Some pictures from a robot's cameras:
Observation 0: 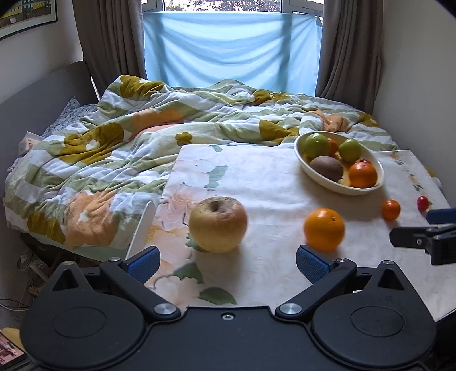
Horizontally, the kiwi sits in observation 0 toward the right.
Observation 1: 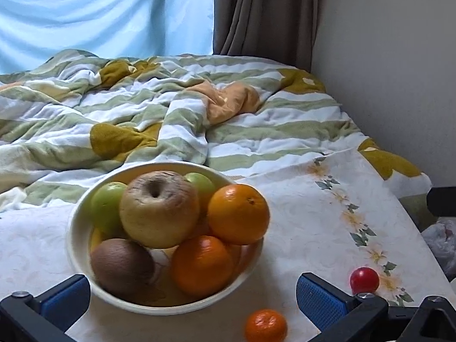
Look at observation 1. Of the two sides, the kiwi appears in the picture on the left.
